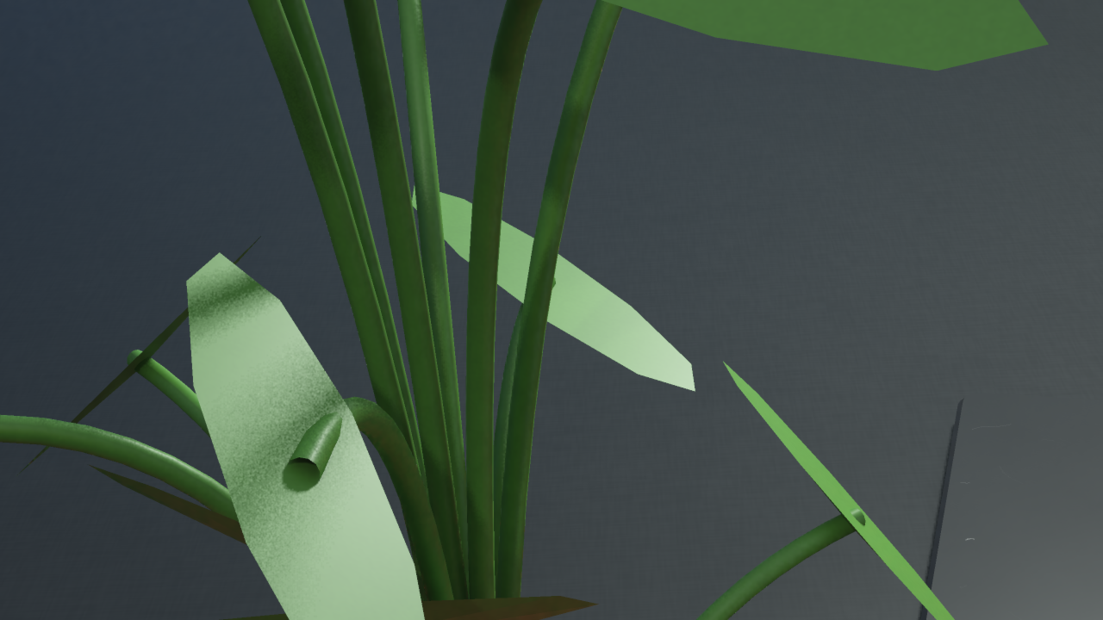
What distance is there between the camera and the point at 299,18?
28.1 centimetres

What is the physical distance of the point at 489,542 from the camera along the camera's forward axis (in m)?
0.312

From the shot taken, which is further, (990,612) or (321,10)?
(321,10)

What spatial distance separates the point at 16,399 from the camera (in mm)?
904

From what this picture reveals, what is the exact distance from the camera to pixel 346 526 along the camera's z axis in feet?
0.730

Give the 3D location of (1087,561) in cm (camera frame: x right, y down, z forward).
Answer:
(18.2, 8.6, 70.5)

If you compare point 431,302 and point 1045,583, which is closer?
point 431,302

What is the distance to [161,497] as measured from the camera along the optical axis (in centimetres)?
27.8

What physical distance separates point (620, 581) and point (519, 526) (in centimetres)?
41.3

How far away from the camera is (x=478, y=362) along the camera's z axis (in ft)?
0.954

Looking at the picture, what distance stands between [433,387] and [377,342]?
0.010 m

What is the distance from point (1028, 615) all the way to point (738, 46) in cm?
68.9

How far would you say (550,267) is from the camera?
0.313 meters

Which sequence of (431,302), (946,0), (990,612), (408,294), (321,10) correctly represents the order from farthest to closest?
(321,10)
(990,612)
(431,302)
(408,294)
(946,0)

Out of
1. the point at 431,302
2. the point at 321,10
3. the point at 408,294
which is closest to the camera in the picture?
the point at 408,294

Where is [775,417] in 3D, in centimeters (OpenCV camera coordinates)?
(4.3, 2.1, 39.7)

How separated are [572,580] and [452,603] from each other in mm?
492

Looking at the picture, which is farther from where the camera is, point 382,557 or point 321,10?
point 321,10

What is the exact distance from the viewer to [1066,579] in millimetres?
696

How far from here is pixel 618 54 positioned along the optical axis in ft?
4.304

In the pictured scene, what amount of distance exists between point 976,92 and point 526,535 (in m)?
0.542

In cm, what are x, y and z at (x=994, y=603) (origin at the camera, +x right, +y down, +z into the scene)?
(14.7, 9.7, 68.6)

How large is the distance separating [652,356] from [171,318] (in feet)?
2.145
